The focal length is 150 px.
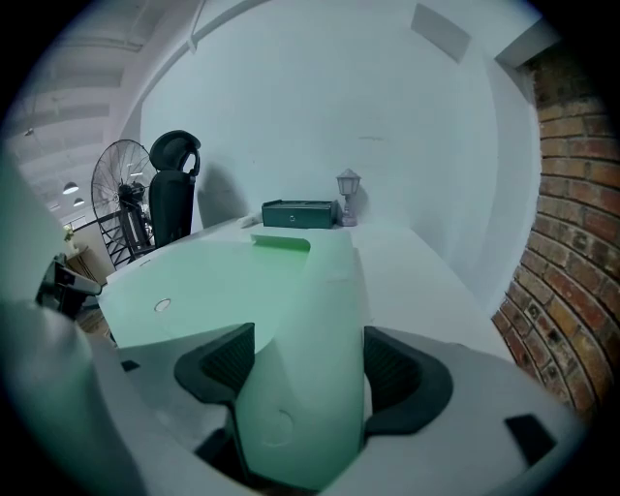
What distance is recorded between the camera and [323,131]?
429 mm

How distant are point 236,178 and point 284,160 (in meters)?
0.26

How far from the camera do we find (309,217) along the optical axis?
1.427ft

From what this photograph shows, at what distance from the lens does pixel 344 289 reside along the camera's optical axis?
0.13m

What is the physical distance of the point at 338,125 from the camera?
1.332ft

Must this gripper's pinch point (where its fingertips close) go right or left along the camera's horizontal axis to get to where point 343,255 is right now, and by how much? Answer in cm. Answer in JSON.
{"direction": "right", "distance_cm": 4.5}

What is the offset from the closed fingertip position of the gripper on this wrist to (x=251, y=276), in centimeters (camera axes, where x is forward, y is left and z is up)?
(6.6, 6.7, 2.2)

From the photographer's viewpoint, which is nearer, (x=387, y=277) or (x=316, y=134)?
(x=387, y=277)

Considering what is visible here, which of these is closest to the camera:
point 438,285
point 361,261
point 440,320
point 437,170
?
point 440,320

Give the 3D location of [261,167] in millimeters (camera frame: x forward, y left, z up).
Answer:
(549, 210, 357)

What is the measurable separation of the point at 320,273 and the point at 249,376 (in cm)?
10.2

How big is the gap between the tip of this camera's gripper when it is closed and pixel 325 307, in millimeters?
21

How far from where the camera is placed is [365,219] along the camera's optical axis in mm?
510

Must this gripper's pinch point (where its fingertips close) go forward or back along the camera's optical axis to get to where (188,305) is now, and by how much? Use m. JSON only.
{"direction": "forward", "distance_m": 0.028}

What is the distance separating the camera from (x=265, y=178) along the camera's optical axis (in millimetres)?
565

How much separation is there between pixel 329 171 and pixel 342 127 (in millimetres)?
165

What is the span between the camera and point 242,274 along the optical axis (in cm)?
17.7

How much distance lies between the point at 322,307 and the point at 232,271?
0.445 ft

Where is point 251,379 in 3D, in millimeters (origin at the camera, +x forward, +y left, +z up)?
(70, 37, -80)

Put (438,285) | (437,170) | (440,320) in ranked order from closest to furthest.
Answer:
(440,320) < (438,285) < (437,170)

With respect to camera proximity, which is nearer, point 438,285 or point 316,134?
point 438,285

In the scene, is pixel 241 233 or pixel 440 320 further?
pixel 241 233

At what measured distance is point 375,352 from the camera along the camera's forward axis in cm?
6.9

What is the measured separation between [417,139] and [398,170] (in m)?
0.13

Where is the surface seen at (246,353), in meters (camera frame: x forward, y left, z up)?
(0.074, 0.039, -0.062)

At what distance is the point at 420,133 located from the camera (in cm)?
33.1

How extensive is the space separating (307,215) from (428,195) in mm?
426
